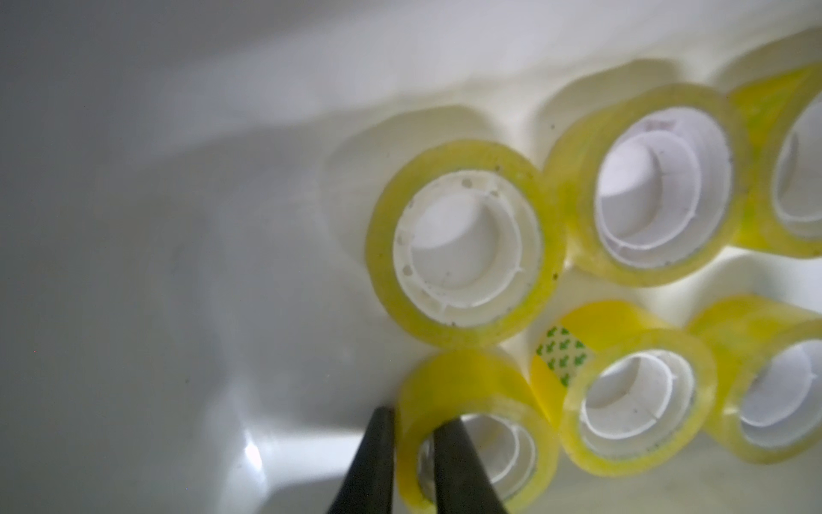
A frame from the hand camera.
Input: Give your best guess for how wide the green-patterned label is. Use a full sentence.
Output: Width-wise, the green-patterned label comes in at 13 mm.
Input: Is the breadth of the yellow-tinted tape roll at (626, 431) smaller than 19 mm? (yes/no)
Output: no
Input: depth from camera for the green-patterned label
Use a full sentence.
Output: Judging by eye, the green-patterned label is 85 mm from the camera.
Input: Work out how far the yellow-tinted tape roll at (626, 431) is from the camera's viewpoint. Use a full sentence.
Output: The distance between the lens and the yellow-tinted tape roll at (626, 431) is 89 mm.
